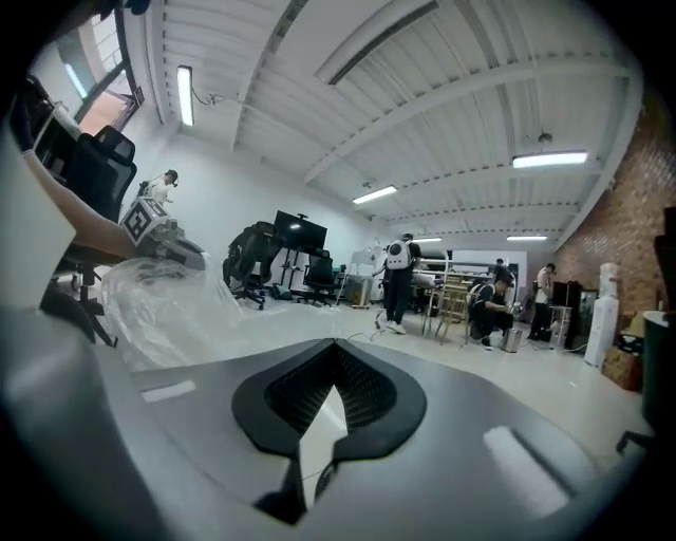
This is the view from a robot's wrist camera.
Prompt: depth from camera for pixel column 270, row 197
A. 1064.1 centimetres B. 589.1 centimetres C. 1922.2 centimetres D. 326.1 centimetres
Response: D. 326.1 centimetres

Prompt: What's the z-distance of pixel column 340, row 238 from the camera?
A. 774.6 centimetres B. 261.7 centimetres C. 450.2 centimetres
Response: C. 450.2 centimetres

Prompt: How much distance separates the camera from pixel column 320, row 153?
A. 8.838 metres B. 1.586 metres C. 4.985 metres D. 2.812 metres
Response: D. 2.812 metres

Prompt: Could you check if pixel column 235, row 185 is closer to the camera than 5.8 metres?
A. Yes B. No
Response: A. Yes

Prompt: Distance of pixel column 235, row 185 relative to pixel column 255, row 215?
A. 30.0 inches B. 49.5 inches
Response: A. 30.0 inches

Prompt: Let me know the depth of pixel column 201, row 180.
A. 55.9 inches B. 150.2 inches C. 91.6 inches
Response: C. 91.6 inches

